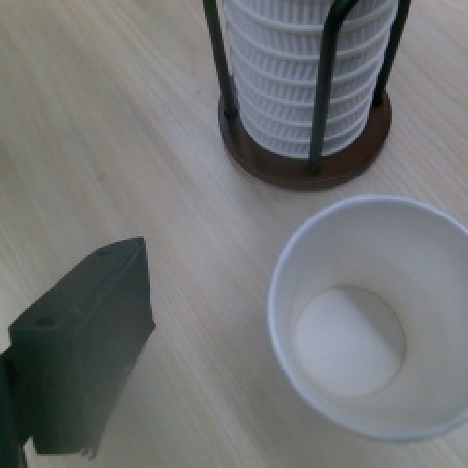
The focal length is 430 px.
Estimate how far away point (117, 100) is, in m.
0.281
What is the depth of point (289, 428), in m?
0.207
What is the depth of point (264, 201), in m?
0.252
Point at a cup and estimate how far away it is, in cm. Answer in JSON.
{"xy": [390, 365], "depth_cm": 21.7}
